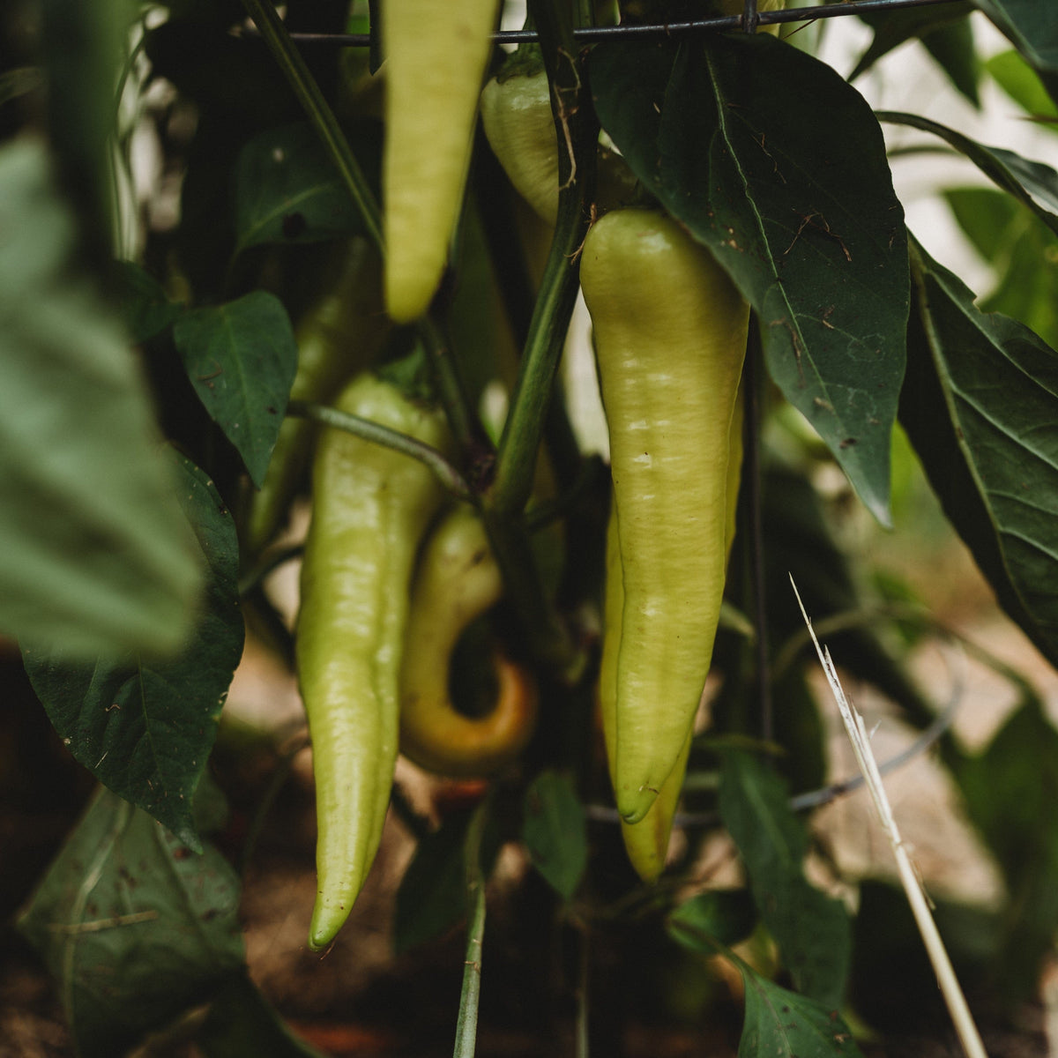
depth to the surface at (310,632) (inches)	11.8
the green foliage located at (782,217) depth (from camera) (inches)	9.3
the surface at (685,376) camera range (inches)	9.2
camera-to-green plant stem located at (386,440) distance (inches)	11.3
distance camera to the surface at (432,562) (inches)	12.9
